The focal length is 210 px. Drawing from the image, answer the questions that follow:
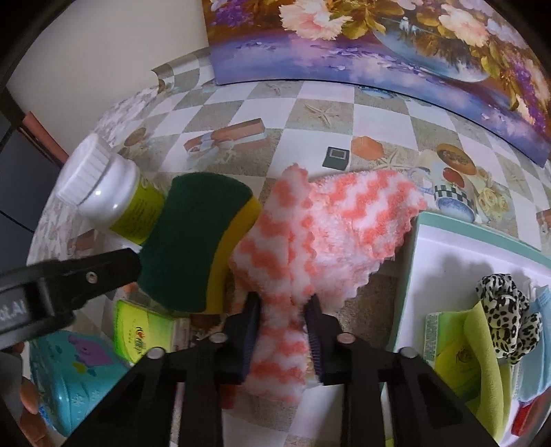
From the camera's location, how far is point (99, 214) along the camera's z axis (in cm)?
10.0

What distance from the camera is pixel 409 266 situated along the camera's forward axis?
9.7cm

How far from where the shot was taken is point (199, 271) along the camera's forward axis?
0.120 meters

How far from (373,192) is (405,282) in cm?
5.8

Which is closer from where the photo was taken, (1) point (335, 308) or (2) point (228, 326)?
(2) point (228, 326)

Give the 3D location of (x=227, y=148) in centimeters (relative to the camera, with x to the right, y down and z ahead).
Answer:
(-5.1, -9.3, 19.1)

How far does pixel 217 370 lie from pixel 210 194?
4.36 inches

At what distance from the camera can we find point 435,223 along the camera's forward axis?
108mm

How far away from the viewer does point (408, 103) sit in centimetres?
18.2

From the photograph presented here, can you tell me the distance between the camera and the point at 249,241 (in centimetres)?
10.1

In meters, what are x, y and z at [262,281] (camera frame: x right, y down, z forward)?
(-0.008, 0.019, 0.099)

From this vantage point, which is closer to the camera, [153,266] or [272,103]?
[153,266]

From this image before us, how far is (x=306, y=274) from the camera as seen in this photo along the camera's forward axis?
0.105 metres

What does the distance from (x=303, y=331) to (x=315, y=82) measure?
28.2cm

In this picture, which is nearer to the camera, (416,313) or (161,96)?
(416,313)

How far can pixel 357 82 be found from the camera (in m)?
0.200

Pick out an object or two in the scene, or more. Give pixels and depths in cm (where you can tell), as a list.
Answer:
- flower painting (379,41)
- lime cloth (479,347)
- white tray (448,248): 11.9 cm
- fluffy pink-and-white zigzag cloth (331,220): 11.6 cm
- leopard-print scrunchie (503,292)
- green-and-yellow sponge (196,237): 12.7 cm

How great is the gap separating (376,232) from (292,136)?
0.123 m
